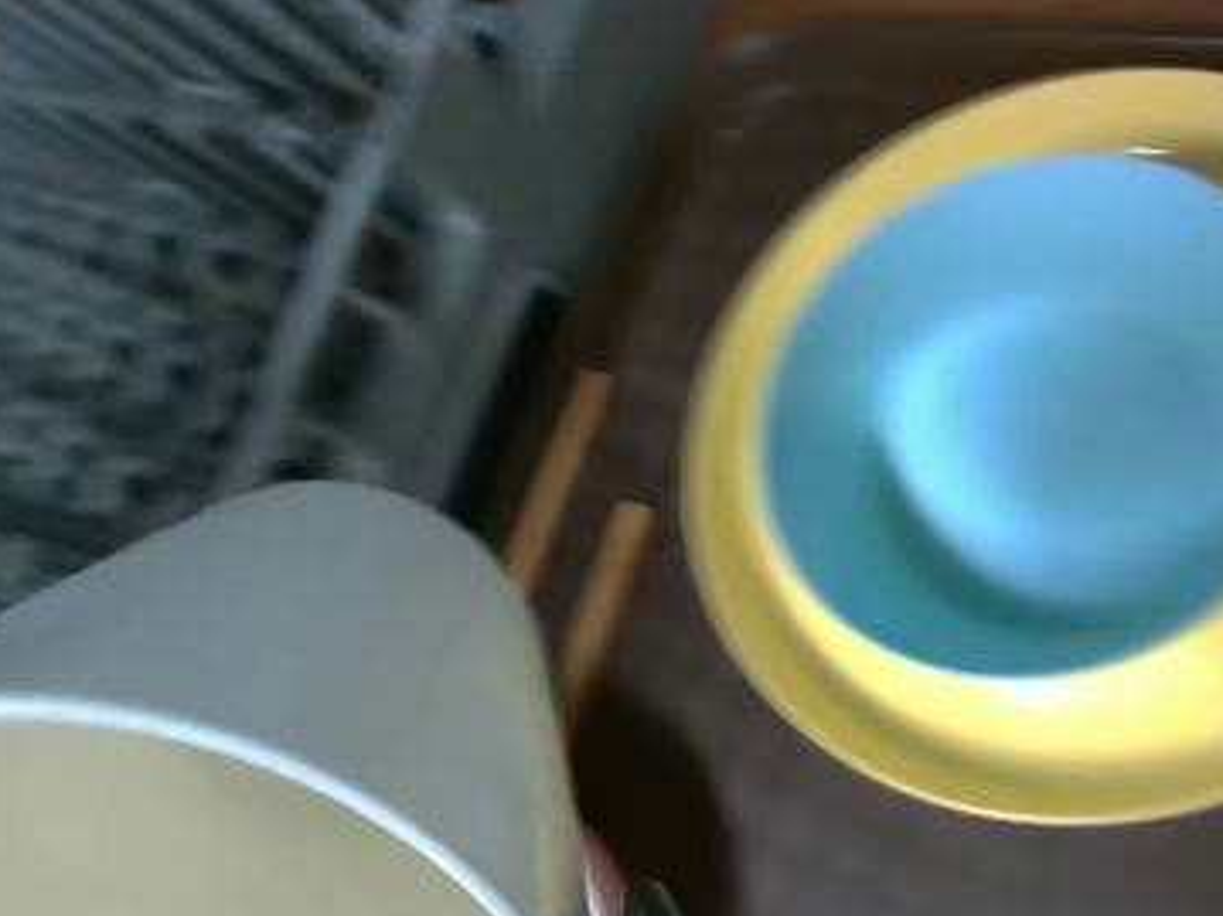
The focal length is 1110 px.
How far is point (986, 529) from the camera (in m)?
0.281
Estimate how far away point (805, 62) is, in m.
0.341
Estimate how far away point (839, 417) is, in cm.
29.0
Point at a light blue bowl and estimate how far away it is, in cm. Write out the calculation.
Location: (1061, 393)
Opposite edges: (911, 204), (1188, 621)
Apparent size = √((1188 - 911)² + (621 - 204)²) = 501 px
Physical size ≈ 12.2 cm
Distance from the camera = focal length × physical size / apparent size = 1110 × 12.2 / 501 = 27.0 cm
